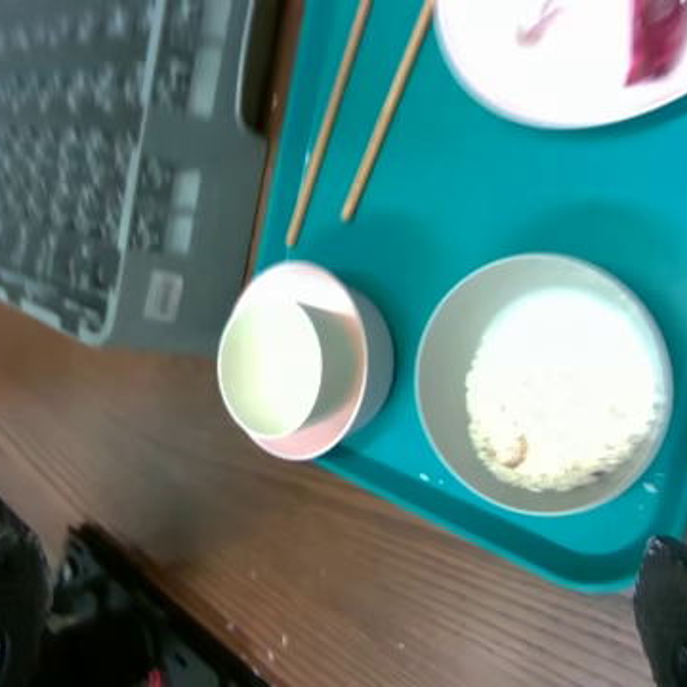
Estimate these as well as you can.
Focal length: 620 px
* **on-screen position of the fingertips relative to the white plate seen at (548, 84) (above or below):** below
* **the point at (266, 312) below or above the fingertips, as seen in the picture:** above
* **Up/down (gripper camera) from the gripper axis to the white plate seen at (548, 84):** up
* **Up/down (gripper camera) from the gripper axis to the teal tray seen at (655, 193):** up
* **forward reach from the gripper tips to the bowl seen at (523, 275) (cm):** 21.9
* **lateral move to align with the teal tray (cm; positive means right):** 15.1
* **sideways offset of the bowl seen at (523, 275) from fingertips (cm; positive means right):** 9.0
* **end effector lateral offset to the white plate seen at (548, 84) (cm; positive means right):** 10.8
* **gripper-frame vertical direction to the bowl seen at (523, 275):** down
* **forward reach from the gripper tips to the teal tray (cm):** 22.9
